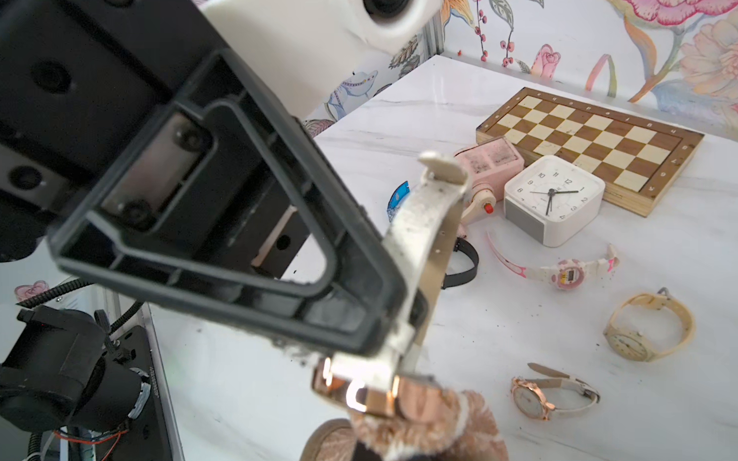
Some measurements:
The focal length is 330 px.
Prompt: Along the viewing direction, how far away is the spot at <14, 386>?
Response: Looks like 28.0 centimeters.

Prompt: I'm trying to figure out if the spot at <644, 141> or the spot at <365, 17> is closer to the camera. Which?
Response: The spot at <365, 17> sits closer.

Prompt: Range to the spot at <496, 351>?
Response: Close to 32.1 centimeters.

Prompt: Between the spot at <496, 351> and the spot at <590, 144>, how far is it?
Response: 28.4 centimeters

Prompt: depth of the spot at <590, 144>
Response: Around 41.6 centimeters.

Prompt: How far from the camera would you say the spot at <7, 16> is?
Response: Roughly 6.6 centimeters from the viewpoint.

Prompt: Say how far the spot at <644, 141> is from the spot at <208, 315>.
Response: The distance is about 50.4 centimeters.

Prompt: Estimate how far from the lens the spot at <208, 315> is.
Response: It's about 7.4 centimeters away.

